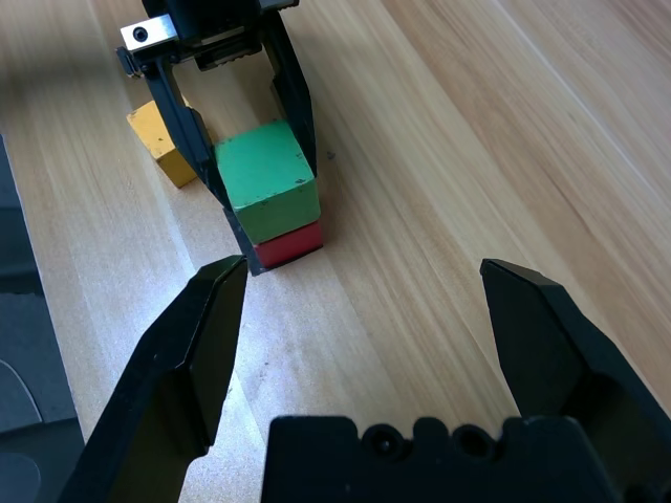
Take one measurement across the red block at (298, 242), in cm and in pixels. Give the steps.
Physical span ≈ 4.0 cm
Edge pixels: (259, 259), (321, 232)
Span in pixels = √((321 − 259)² + (259 − 232)²) = 68 px
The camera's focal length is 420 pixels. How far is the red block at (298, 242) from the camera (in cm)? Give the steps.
Depth = focal length × physical span / span in pixels = 420 × 4.0 / 68 = 24.7 cm
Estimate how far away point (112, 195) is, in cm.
28.1
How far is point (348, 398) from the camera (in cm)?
23.8
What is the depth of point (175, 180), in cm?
27.5
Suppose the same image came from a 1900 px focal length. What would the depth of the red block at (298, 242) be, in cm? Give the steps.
Depth = focal length × physical span / span in pixels = 1900 × 4.0 / 68 = 111.8 cm
